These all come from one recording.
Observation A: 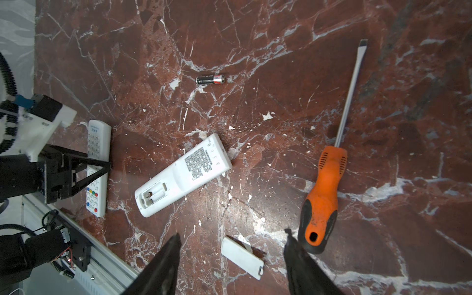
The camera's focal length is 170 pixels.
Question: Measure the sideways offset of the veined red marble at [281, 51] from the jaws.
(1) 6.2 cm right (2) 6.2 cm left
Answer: (1)

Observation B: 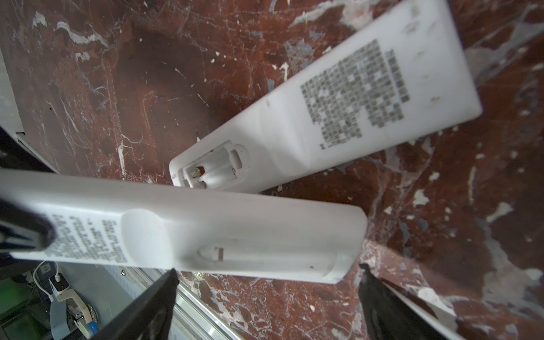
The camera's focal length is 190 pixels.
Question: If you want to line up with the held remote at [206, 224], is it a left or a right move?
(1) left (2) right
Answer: (1)

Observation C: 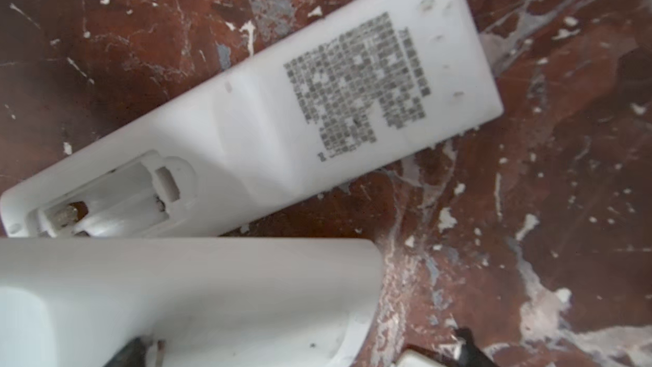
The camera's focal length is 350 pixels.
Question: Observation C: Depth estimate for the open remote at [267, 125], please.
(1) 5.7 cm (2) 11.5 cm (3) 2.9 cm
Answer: (2)

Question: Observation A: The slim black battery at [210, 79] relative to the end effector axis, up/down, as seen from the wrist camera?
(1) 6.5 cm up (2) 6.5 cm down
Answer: (1)

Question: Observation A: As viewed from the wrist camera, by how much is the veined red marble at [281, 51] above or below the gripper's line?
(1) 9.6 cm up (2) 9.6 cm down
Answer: (1)

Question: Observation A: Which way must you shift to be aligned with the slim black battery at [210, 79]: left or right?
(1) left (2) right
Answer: (1)

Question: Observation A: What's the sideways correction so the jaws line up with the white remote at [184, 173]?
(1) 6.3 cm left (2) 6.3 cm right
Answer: (1)

